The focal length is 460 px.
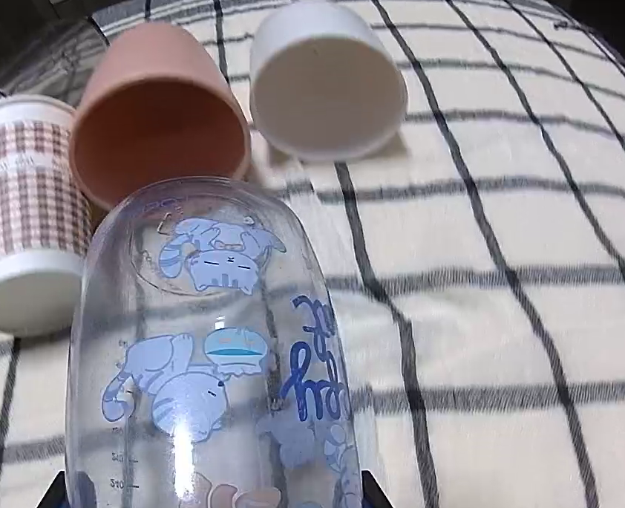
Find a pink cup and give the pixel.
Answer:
(159, 119)

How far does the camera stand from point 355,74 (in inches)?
7.21

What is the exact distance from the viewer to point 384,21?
1.002ft

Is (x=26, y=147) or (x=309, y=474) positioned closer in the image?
(x=309, y=474)

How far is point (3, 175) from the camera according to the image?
15.2 centimetres

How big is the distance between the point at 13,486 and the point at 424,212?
0.206 metres

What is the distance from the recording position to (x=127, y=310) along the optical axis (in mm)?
83

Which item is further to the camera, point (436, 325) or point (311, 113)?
point (311, 113)

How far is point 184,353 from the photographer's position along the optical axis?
0.249ft

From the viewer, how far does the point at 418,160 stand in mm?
218

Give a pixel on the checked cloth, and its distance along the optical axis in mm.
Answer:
(540,334), 161 mm

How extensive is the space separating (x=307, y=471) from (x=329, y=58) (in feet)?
0.515

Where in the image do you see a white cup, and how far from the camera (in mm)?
[325, 88], 188 mm

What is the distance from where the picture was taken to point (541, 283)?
6.85 inches

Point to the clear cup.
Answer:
(219, 414)

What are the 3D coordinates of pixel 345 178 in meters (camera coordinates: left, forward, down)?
(-0.016, 0.213, -0.035)

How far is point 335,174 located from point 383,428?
119 millimetres

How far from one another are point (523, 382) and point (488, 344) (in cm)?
1.9

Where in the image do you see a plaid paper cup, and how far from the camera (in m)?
(21, 215), 0.147 m

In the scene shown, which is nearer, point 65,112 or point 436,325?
point 436,325

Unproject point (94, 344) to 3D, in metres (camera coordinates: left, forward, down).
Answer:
(0.043, 0.082, 0.017)

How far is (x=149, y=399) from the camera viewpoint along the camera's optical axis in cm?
7.1
